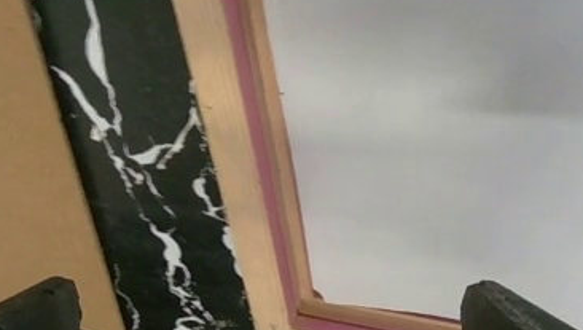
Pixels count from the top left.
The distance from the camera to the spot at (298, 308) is 10.2 inches.
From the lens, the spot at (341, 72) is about 8.0 inches away.
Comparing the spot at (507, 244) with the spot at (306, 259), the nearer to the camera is the spot at (507, 244).
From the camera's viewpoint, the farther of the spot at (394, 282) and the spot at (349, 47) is the spot at (394, 282).
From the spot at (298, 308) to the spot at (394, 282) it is 1.5 inches.
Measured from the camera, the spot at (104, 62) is 9.5 inches away.
